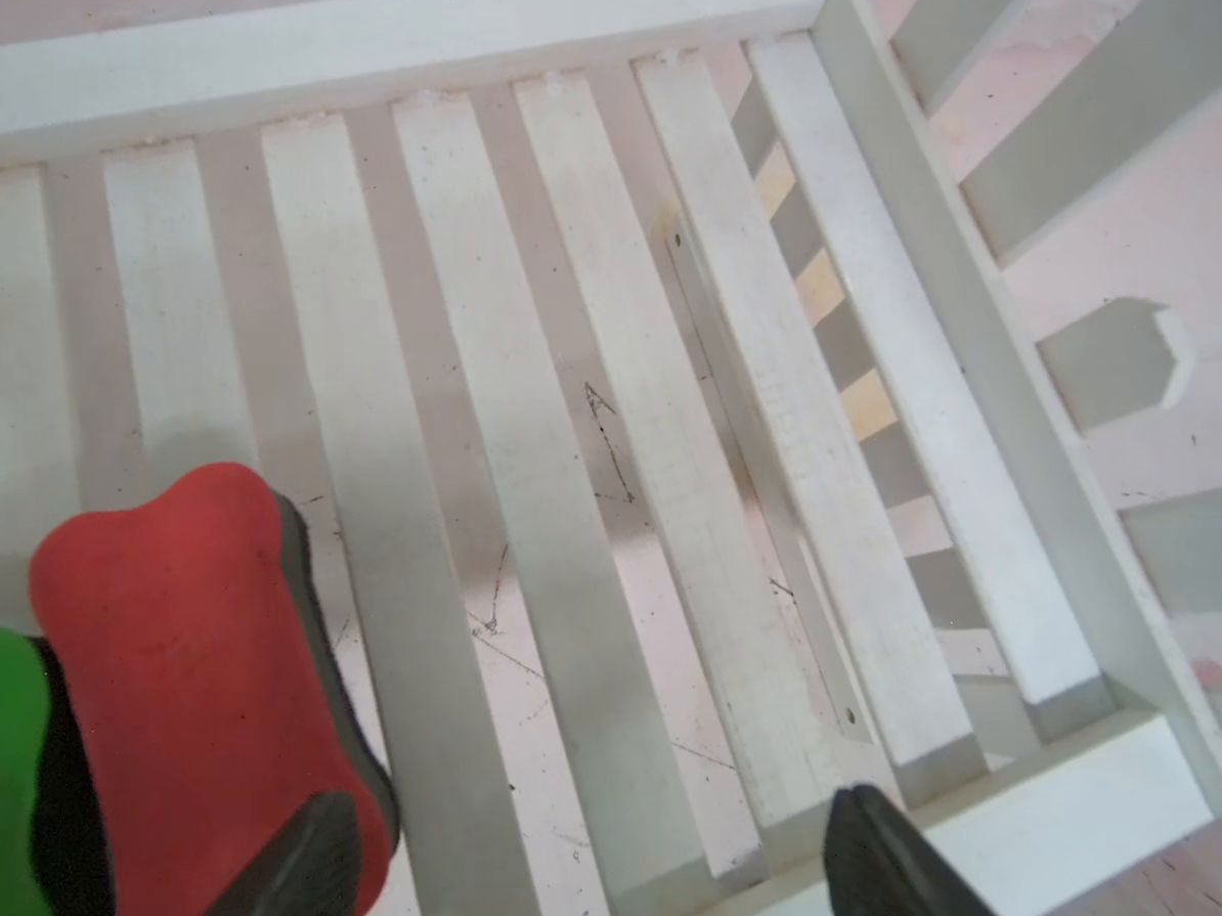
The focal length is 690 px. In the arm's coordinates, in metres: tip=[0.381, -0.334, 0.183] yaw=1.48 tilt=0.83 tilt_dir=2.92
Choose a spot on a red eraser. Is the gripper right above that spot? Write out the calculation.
Red eraser: pixel (197, 693)
Going straight down, the gripper lands at: (568, 799)
Gap right in the picture ≈ -0.060 m
Gap up in the picture ≈ 0.017 m
Picture right, in the arm's axes = (cos(yaw), sin(yaw)) = (cos(1.48), sin(1.48)) = (0.091, 0.996)
Picture up, in the arm's axes = (-sin(yaw), cos(yaw)) = (-0.996, 0.091)
Move = gap right × picture right + gap up × picture up = -0.060 × (0.091, 0.996) + 0.017 × (-0.996, 0.091) = (-0.022, -0.058) m
Goal = tip + move = (0.381, -0.334) + (-0.022, -0.058) = (0.359, -0.392) m
Distance to move = √((-0.022)² + (-0.058)²) = 0.062 m
Lined up (within 0.02 m)? 0.062 ≥ 0.02, so no
